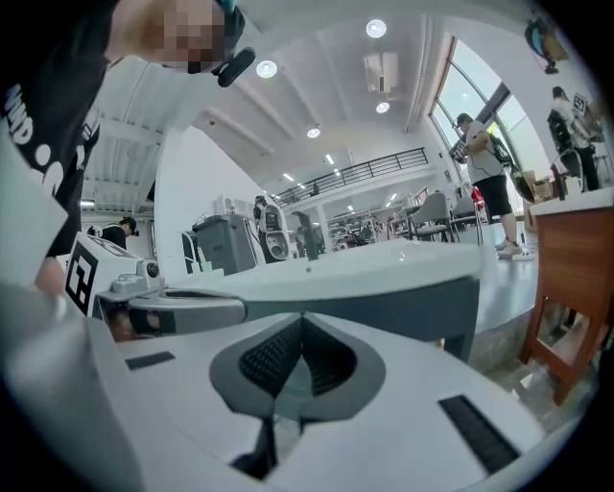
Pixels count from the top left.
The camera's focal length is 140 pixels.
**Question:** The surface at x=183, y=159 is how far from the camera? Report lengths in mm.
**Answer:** I'd say 1881 mm.

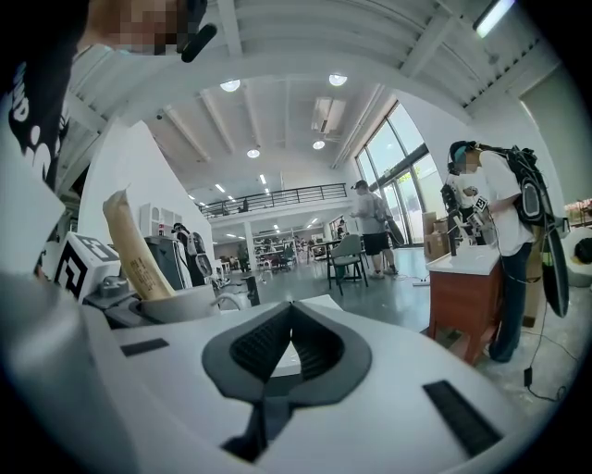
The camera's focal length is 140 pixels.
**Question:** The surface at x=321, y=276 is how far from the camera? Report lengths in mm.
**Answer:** I'd say 3079 mm.

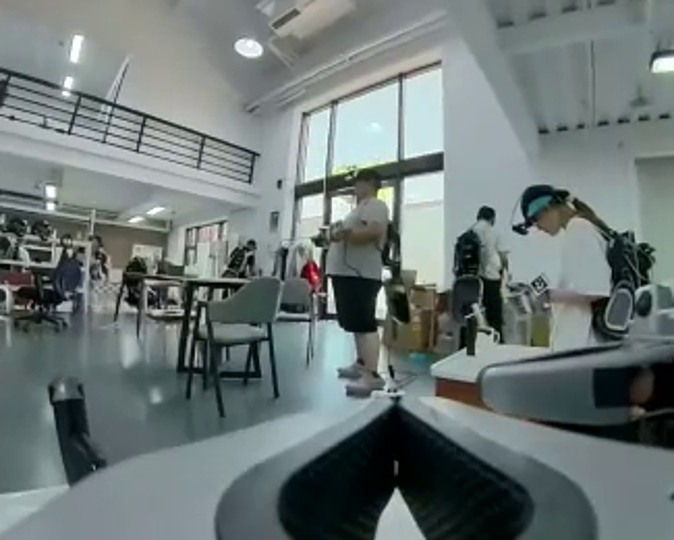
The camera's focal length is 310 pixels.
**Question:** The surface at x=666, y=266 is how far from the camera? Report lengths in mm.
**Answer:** I'd say 2299 mm.

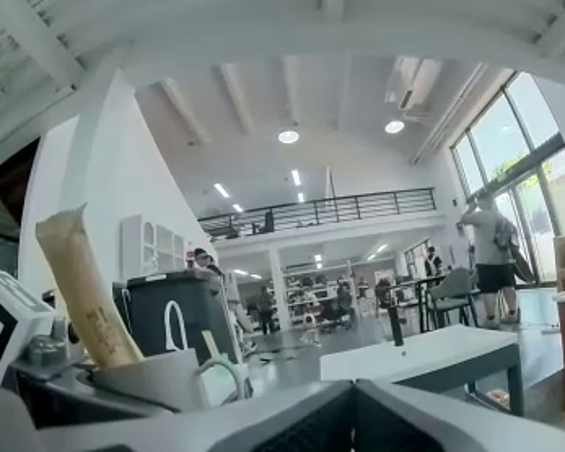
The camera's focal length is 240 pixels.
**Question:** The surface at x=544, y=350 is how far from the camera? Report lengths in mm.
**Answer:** I'd say 953 mm.

